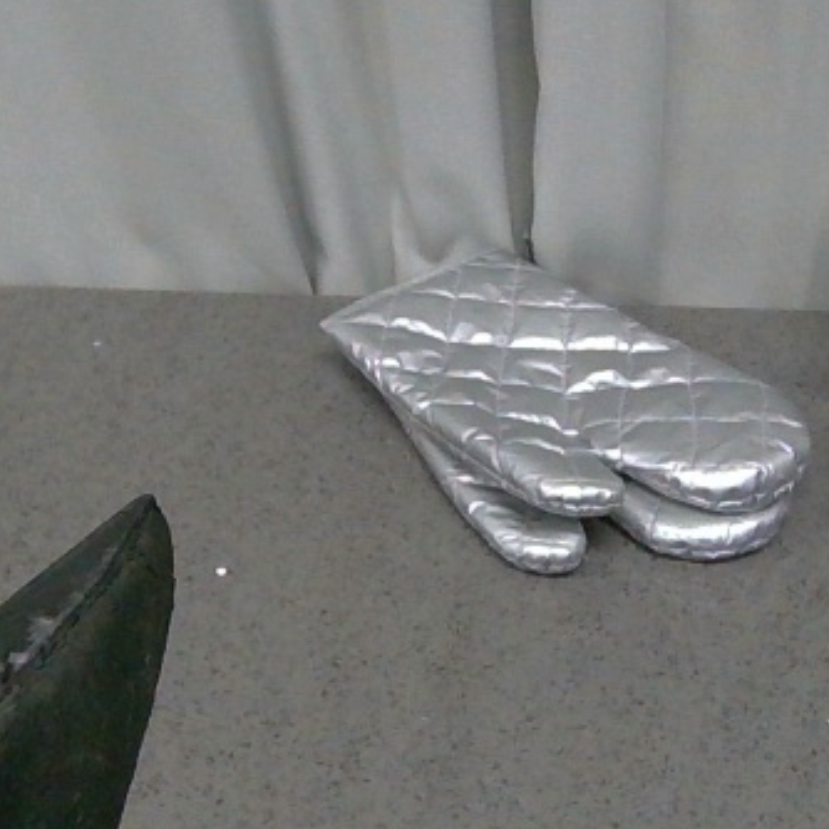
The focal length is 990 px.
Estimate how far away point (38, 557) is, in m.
0.48
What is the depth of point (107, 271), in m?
0.69
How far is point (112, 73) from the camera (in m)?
0.61
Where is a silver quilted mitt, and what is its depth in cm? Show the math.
Position in the image: (527, 390)
Edge pixels: (351, 308), (777, 528)
Size in the image = √((777 − 351)² + (528 − 308)²) = 479 px
Physical size ≈ 27.8 cm
Depth = focal length × physical size / size in the image = 990 × 27.8 / 479 = 57.5 cm
